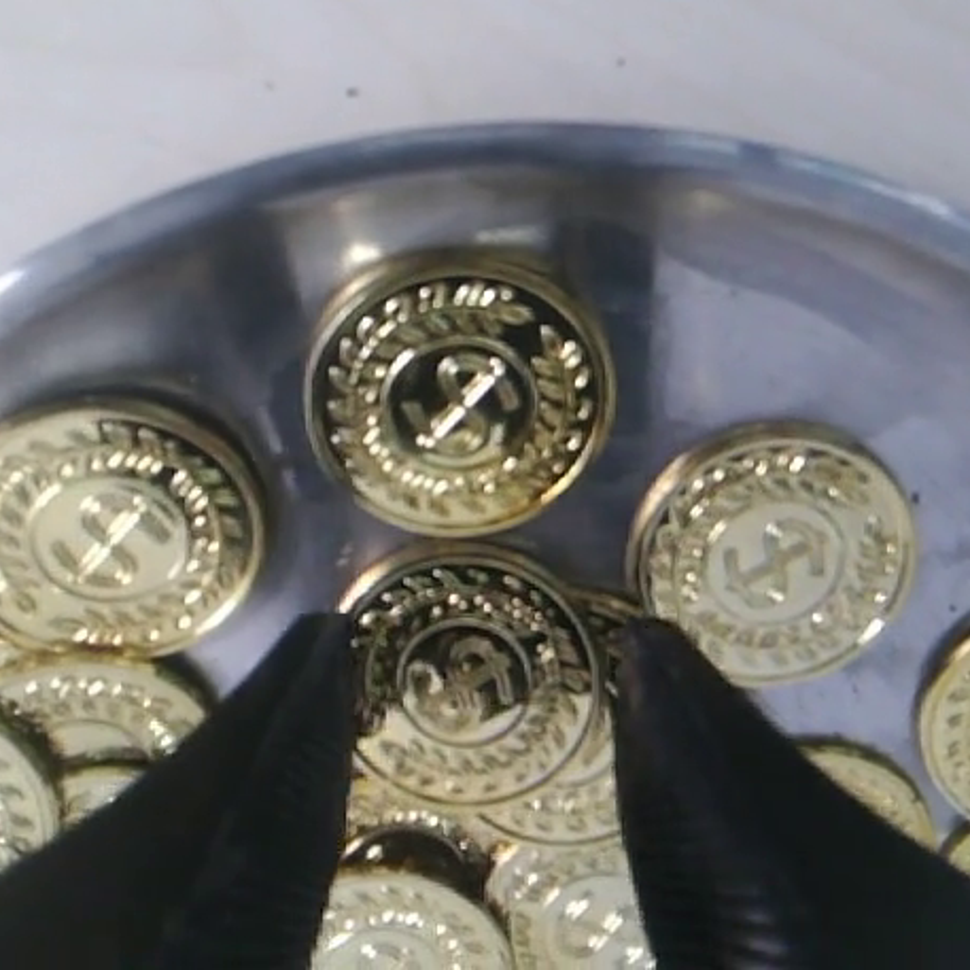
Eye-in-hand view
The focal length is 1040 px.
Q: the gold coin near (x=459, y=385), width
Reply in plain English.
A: Around 3 centimeters, I'd say.
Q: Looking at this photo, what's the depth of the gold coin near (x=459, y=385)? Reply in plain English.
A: 12 centimeters from the camera.
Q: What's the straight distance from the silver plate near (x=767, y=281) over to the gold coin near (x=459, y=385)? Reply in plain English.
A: approx 4 centimeters
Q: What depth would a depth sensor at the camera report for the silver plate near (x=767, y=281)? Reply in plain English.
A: It's roughly 12 centimeters from the lens.
